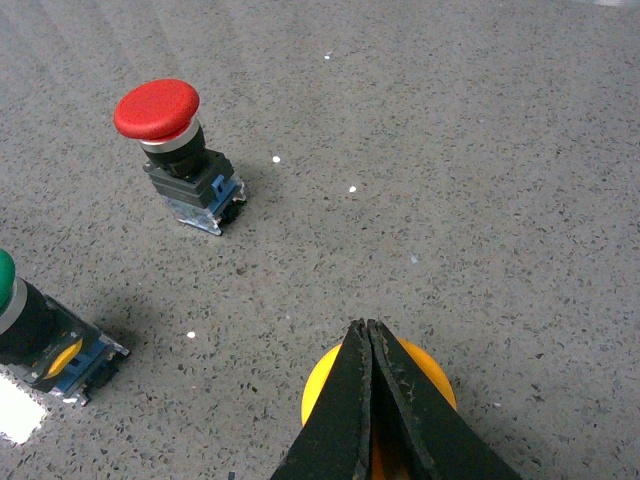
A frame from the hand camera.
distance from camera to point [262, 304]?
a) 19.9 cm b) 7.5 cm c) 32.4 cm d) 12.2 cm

a)

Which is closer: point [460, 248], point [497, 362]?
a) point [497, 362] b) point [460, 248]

a)

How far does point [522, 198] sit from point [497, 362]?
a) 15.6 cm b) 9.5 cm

b)

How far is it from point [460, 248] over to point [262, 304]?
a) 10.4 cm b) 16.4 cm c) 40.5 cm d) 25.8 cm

a)

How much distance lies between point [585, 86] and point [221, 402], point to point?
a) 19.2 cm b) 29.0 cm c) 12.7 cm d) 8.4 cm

b)

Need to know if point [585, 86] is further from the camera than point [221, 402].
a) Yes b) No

a)

